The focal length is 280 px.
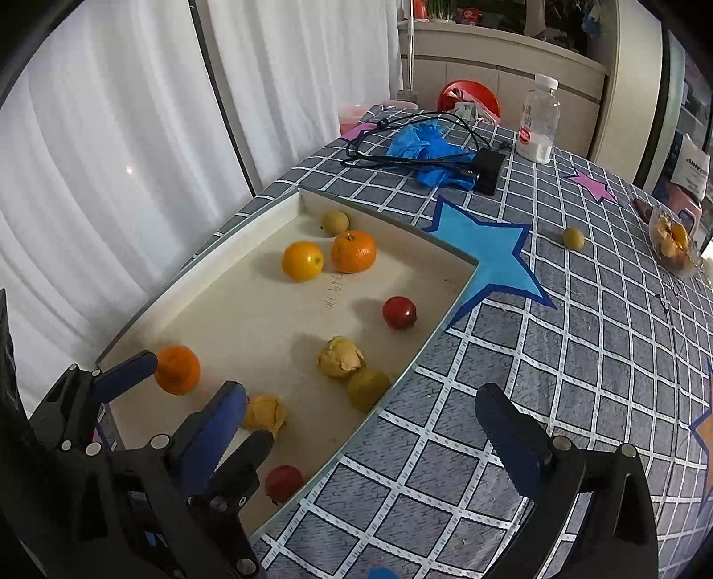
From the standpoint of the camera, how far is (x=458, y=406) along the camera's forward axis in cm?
16.4

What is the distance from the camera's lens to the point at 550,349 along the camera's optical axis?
0.579 feet

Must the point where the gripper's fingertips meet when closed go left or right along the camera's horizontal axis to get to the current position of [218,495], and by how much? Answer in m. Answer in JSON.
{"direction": "left", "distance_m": 0.056}

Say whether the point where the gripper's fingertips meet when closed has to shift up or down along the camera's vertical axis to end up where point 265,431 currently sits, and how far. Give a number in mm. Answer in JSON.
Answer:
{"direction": "down", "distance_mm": 24}

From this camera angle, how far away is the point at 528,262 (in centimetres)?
22.6

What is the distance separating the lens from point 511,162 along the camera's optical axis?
351mm

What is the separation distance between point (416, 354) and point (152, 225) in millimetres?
612

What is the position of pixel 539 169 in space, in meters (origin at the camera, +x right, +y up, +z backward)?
(0.298, 0.224, -0.341)

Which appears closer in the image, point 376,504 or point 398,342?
point 376,504

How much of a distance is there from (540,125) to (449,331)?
0.393 metres

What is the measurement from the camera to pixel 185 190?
0.497m

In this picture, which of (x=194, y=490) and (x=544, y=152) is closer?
(x=194, y=490)

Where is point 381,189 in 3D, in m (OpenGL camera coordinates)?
(0.027, 0.140, -0.314)

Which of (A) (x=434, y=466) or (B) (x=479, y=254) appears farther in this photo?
(B) (x=479, y=254)

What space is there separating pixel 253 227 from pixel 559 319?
301 millimetres

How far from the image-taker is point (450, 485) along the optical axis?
135mm

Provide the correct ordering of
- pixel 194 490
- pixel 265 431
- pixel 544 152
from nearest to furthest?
1. pixel 194 490
2. pixel 265 431
3. pixel 544 152

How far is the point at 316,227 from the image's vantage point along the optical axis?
0.278 m

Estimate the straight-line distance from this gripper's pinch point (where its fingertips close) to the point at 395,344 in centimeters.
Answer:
6.8

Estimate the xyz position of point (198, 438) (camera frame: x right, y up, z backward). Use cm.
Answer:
(-5.0, -4.2, -6.8)

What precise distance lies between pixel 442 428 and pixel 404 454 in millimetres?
29

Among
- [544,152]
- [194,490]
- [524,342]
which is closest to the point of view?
[194,490]

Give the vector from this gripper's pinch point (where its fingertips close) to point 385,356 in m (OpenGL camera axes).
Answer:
(0.017, 0.001, -0.059)

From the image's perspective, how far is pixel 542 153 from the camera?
0.335 metres

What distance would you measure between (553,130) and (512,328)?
37.7cm

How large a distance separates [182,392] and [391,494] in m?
0.162

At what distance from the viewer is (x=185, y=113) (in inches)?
15.50
